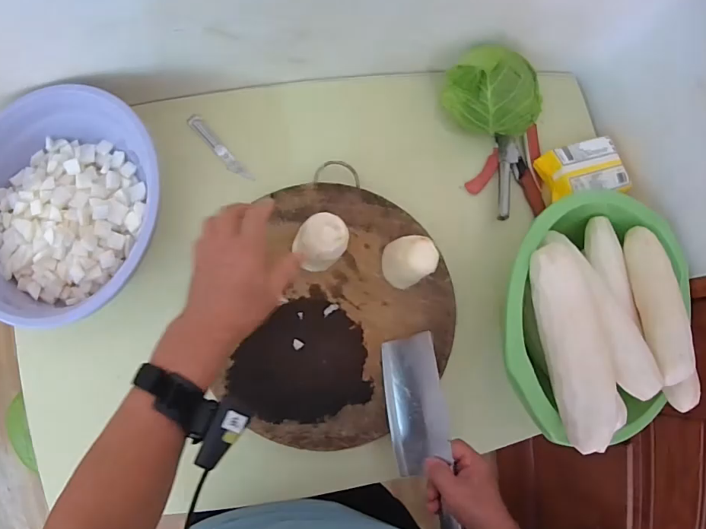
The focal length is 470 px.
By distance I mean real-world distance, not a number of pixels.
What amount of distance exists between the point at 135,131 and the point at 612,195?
2.036ft

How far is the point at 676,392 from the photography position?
0.49 m

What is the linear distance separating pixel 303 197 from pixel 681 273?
0.55 m

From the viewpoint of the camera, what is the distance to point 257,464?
683 mm

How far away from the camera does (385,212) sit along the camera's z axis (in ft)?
1.99

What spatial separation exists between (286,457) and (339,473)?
0.277ft

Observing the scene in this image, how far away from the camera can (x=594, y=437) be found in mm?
461

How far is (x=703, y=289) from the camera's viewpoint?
540 millimetres

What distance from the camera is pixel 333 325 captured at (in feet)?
1.88

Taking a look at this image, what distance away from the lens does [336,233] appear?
501mm

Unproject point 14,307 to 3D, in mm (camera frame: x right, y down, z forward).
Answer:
(-417, 58, 468)

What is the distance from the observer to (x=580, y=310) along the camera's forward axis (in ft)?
1.57

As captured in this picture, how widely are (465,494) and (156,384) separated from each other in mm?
337

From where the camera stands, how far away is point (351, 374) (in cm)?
56.7

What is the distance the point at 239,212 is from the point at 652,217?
551mm

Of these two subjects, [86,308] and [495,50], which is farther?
[495,50]

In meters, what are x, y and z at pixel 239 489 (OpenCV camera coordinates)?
(-0.177, 0.366, 0.682)

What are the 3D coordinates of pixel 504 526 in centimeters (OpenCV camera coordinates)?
(16.6, 28.1, 42.9)

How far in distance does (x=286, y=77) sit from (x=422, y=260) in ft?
0.91
